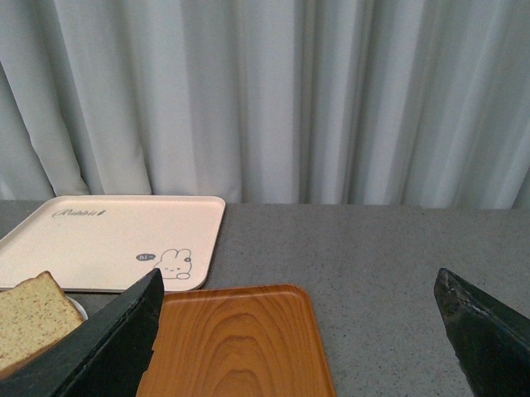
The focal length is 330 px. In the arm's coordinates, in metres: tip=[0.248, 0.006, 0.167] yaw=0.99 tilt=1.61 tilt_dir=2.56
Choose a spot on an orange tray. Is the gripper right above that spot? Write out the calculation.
Orange tray: at (247, 341)
Spot straight below the gripper: below the image
Offset right in the image ~ -0.039 m
Offset up in the image ~ 0.202 m
Image right, in the arm's axes = (cos(yaw), sin(yaw)) = (cos(0.99), sin(0.99)) = (0.549, 0.836)
Image up, in the arm's axes = (-sin(yaw), cos(yaw)) = (-0.836, 0.549)
Move = offset right * image right + offset up * image up = -0.039 * (0.549, 0.836) + 0.202 * (-0.836, 0.549) = (-0.190, 0.078) m
Goal = tip + move = (0.248, 0.006) + (-0.190, 0.078) = (0.058, 0.084) m
Distance to move = sqrt((-0.190)**2 + 0.078**2) = 0.205 m
Lined up (within 0.02 m)? 0.205 >= 0.02, so no
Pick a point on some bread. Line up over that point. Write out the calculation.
Bread: at (39, 316)
Spot straight below the gripper: below the image
Offset right in the image ~ -0.269 m
Offset up in the image ~ 0.185 m
Image right, in the arm's axes = (cos(yaw), sin(yaw)) = (cos(0.99), sin(0.99)) = (0.549, 0.836)
Image up, in the arm's axes = (-sin(yaw), cos(yaw)) = (-0.836, 0.549)
Move = offset right * image right + offset up * image up = -0.269 * (0.549, 0.836) + 0.185 * (-0.836, 0.549) = (-0.302, -0.123) m
Goal = tip + move = (0.248, 0.006) + (-0.302, -0.123) = (-0.054, -0.117) m
Distance to move = sqrt((-0.302)**2 + (-0.123)**2) = 0.326 m
Lined up before moving (within 0.02 m)? 0.326 >= 0.02, so no
